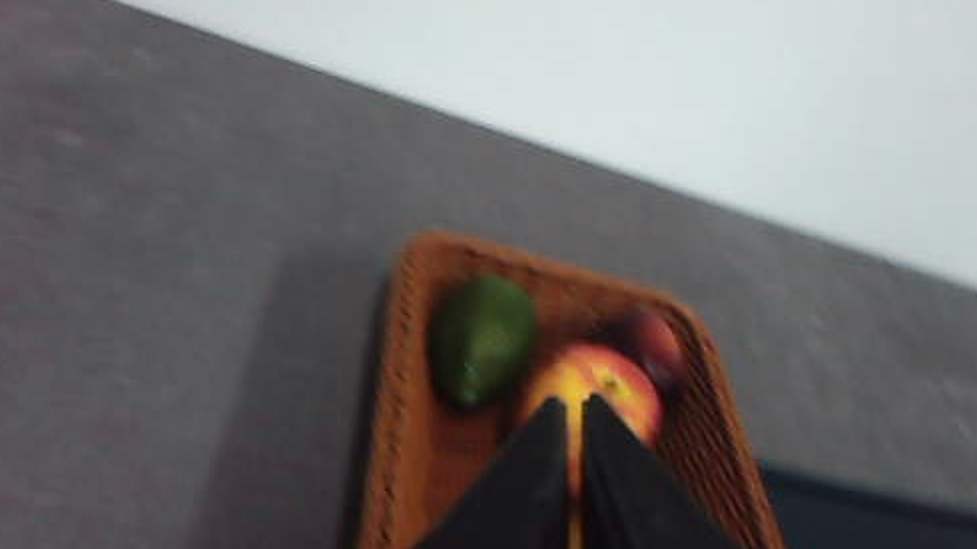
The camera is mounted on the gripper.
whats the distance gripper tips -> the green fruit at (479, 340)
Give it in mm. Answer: 342
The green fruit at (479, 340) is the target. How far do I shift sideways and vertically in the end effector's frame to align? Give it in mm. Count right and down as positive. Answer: [-50, 154]
